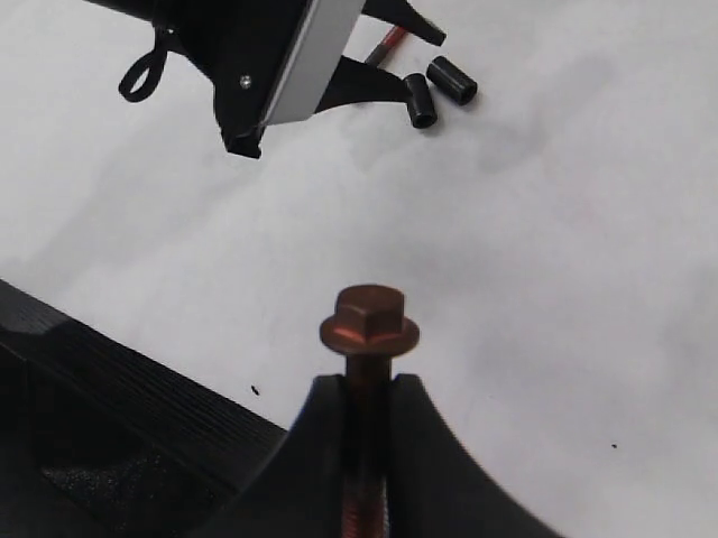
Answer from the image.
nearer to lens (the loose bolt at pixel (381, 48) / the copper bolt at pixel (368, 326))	The copper bolt.
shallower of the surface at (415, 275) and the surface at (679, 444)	The surface at (679, 444).
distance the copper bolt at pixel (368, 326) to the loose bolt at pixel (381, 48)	35.0 centimetres.
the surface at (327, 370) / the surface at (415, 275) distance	8.5 centimetres.
